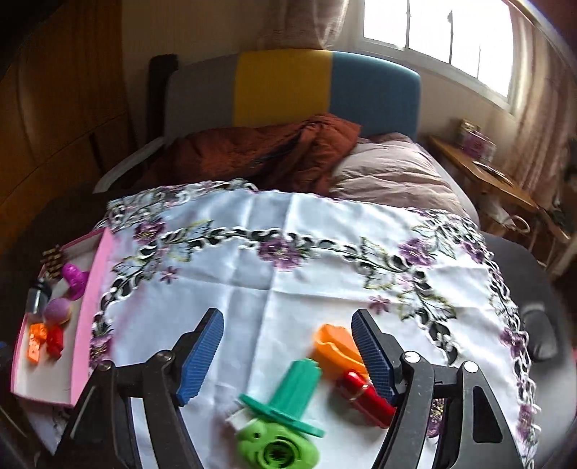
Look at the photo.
In the real scene, the green toy located at x=279, y=414 and pixel x=348, y=117 are separated by 35.1 inches, point to point.
The image puts the green toy located at x=279, y=414 at a depth of 5.3 inches.
The distance from the camera to pixel x=151, y=267 is 10.8 inches.
Comparing how far pixel x=160, y=229 and pixel x=348, y=117 are from the camera, the farther is pixel x=348, y=117.
From the lens, pixel x=459, y=231 is about 13.7 inches away.
Measured in 3D, the distance from pixel x=459, y=231 to pixel x=151, y=267 is 21.7 inches.
Pixel x=346, y=136 lies at a distance from pixel x=160, y=229 of about 22.1 inches.
